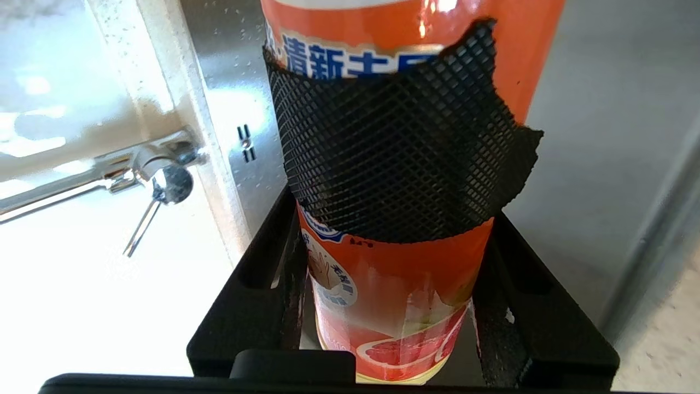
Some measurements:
1. What's the range from the camera to pixel [151, 349] in millimeters?
583
2. quick q: the orange bottle seen at [404, 273] farther from cam than pixel [18, 299]?
Nope
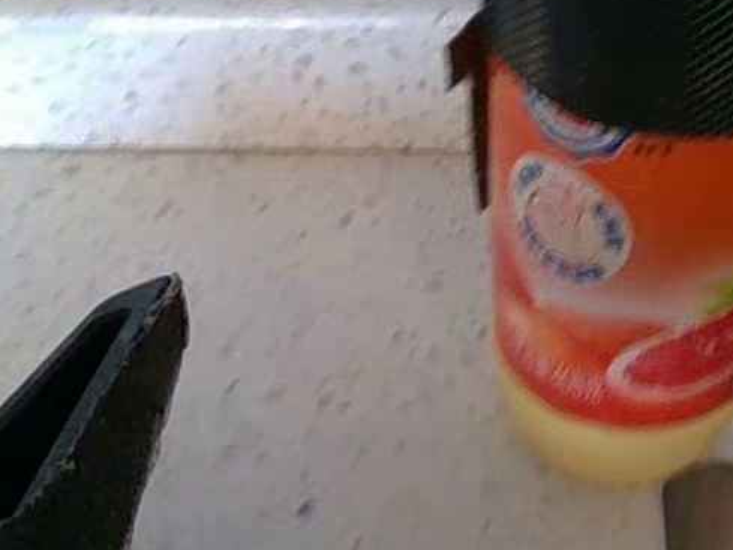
3. What's the range from the camera to pixel [69, 375] in millimeters?
109
4. quick q: pixel [675, 168] farther from cam than pixel [588, 348]?
Nope
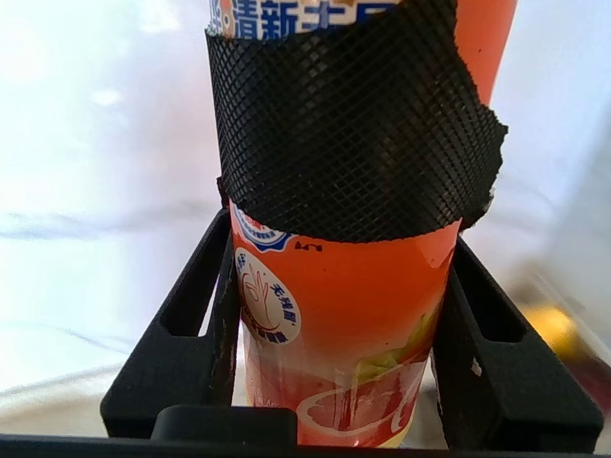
5. What's the range from the camera to the orange bottle seen at [354, 305] in millimeters?
86
6. quick q: pixel [605, 382] farther from cam than pixel [348, 416]?
Yep
